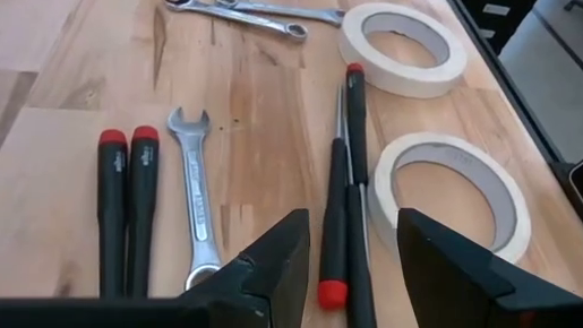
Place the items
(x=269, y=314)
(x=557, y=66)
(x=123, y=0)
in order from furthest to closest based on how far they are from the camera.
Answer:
1. (x=557, y=66)
2. (x=123, y=0)
3. (x=269, y=314)

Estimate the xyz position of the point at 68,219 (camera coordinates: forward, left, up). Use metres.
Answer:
(0.190, 0.110, -0.028)

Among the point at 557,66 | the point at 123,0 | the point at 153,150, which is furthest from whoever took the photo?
the point at 557,66

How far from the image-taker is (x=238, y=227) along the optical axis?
0.658 feet

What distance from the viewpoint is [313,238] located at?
0.666ft

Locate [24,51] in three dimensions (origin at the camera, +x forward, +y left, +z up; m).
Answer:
(0.256, 0.176, 0.075)

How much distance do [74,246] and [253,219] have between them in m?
0.086

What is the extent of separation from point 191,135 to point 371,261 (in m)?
0.130

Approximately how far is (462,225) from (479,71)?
18.1cm

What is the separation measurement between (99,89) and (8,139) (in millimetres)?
57

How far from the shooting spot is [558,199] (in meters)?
0.248

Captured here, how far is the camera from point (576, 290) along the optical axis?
205 millimetres

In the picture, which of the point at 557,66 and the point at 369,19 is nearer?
the point at 369,19

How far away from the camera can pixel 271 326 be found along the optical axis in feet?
0.201

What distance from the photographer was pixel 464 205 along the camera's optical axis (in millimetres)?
232

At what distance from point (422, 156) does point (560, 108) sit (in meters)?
1.974

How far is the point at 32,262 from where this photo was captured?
17.5cm

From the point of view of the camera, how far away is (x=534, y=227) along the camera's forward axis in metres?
0.229

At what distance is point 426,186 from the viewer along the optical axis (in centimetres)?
23.8

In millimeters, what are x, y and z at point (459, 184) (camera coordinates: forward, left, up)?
(243, -115, -14)

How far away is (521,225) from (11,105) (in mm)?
308

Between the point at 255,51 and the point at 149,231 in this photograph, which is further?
the point at 255,51

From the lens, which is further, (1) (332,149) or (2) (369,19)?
(2) (369,19)
